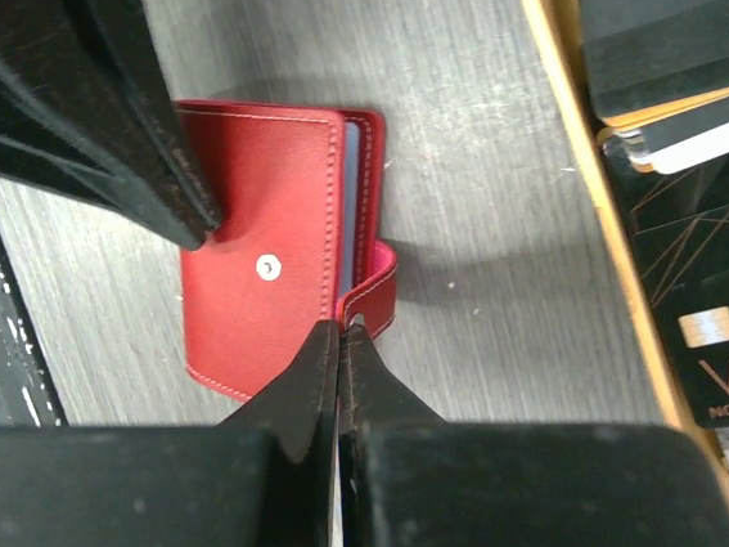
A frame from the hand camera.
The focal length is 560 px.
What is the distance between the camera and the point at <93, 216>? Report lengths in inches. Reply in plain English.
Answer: The camera is separated from the point at <93, 216> by 9.6 in.
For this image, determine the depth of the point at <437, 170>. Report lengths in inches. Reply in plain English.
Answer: The camera sees the point at <437, 170> at a depth of 6.9 in.
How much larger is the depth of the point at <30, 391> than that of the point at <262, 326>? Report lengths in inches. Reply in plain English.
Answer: Compared with the point at <262, 326>, the point at <30, 391> is farther from the lens by 4.4 in.
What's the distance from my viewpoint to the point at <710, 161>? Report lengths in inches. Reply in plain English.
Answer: The camera depth at the point at <710, 161> is 5.2 in.
